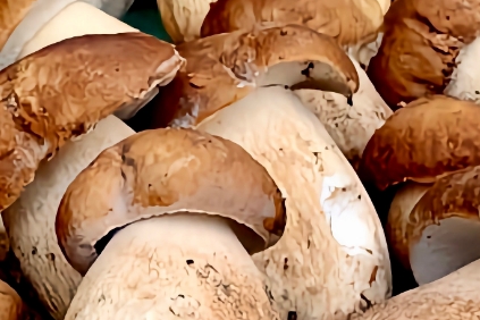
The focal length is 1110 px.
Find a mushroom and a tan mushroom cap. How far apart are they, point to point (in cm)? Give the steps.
Mushroom: at (178, 312), depth: about 33.6 cm
Tan mushroom cap: at (167, 190), depth: about 34.4 cm
Difference across the image: about 3.7 cm
Depth difference = 34.4 - 33.6 = 0.8 cm
Distance = sqrt(difference across the image^2 + depth difference^2) = sqrt(3.7^2 + 0.8^2) = 3.8 cm
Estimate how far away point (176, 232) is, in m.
0.354
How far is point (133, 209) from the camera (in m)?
0.349
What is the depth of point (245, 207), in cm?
35.4
